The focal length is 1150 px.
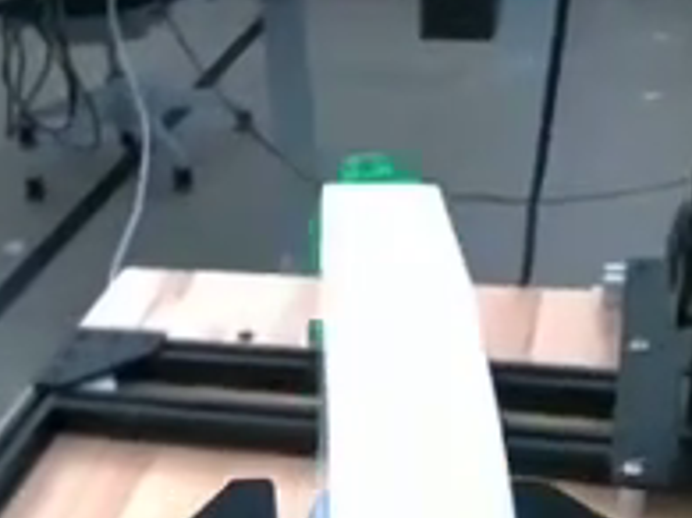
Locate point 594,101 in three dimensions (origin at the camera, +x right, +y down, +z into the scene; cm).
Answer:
(68.2, -43.1, 325.7)

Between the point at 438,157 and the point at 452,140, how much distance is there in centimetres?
10.5

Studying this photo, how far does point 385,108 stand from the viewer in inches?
127.80

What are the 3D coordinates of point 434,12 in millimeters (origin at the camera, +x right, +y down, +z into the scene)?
(147, -414, 1989)

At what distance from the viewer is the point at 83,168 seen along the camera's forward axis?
10.031 ft

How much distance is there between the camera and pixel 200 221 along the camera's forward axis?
2.724 m

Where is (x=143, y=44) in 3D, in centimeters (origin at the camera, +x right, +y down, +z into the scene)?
(-60.2, -62.9, 342.3)

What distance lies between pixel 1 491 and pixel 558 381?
0.296 metres

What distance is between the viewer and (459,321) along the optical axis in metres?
0.104

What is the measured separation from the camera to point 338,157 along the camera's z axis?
9.785 ft

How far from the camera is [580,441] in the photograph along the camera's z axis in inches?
22.33

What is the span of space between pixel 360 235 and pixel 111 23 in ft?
8.066

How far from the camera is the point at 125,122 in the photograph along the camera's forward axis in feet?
10.127

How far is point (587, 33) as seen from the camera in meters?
3.740

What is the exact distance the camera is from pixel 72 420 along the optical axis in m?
0.625

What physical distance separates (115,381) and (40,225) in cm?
224.6
